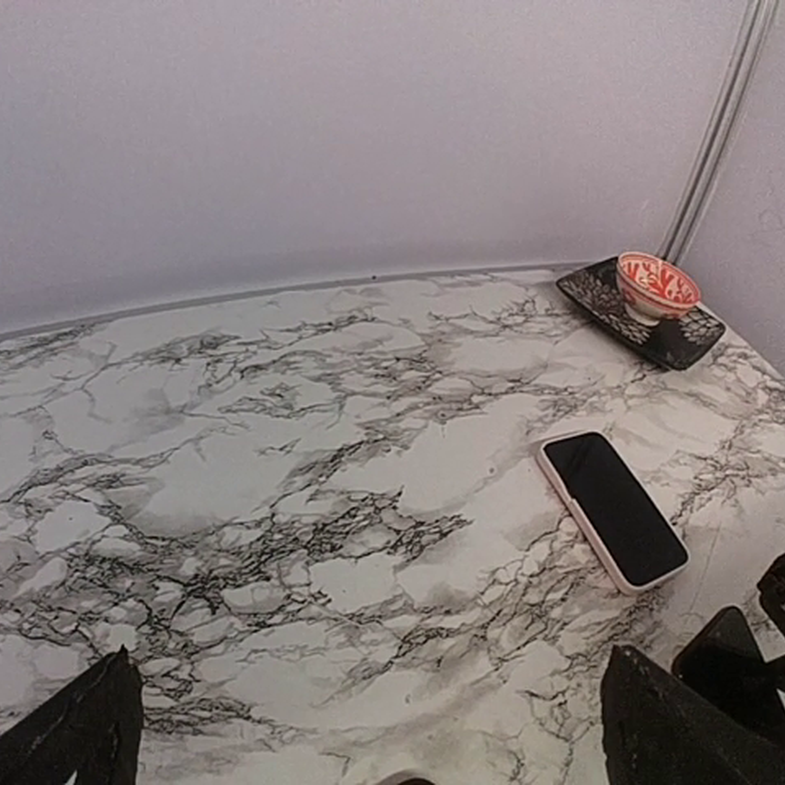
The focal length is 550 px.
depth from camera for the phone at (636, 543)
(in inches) About 14.9 in from the camera.
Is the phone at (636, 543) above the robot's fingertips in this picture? Yes.
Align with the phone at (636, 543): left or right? Right, as far as I can tell.
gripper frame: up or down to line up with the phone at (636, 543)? The gripper should go down.
